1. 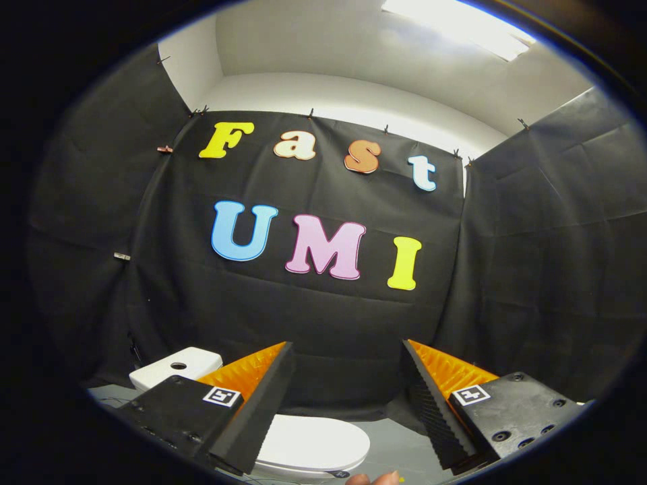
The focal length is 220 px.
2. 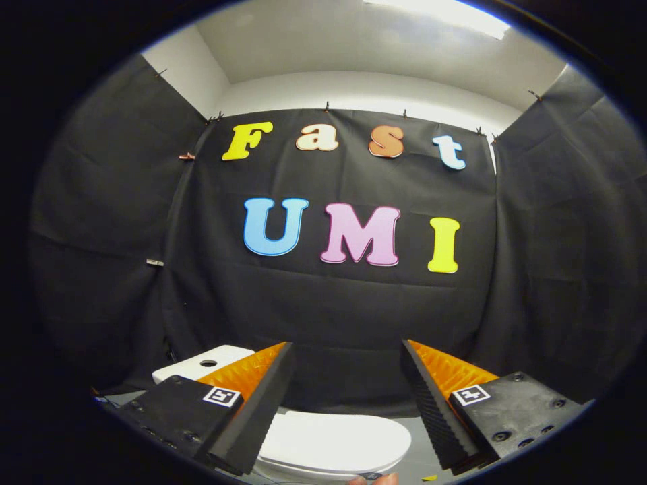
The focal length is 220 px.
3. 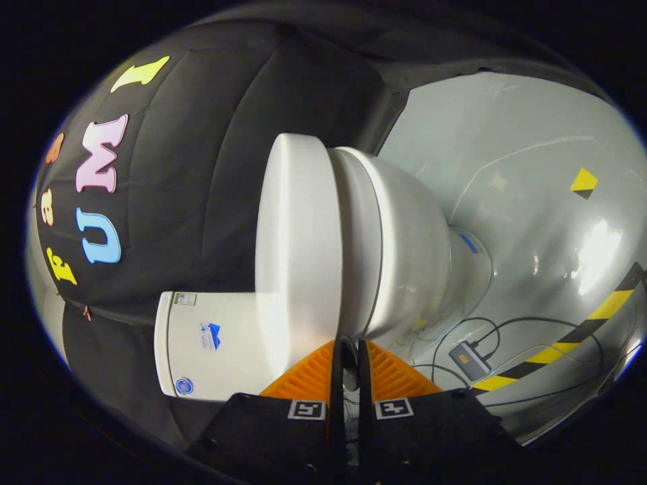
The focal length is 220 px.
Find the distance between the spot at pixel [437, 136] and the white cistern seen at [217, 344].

Roughly 824mm.

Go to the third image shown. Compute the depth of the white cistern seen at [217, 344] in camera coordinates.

I'd say 393mm.

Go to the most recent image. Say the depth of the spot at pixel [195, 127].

It's about 550mm away.

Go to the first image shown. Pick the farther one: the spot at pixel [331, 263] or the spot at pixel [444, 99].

the spot at pixel [444, 99]

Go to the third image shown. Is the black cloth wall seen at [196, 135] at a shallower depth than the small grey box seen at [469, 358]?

no

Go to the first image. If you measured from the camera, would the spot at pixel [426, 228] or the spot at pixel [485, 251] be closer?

The spot at pixel [485, 251] is closer.

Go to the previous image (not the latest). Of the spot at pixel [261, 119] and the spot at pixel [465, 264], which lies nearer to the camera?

It's the spot at pixel [465, 264].

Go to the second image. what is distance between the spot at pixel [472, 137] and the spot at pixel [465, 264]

They're about 1089mm apart.

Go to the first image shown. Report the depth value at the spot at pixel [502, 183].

Maybe 925mm.

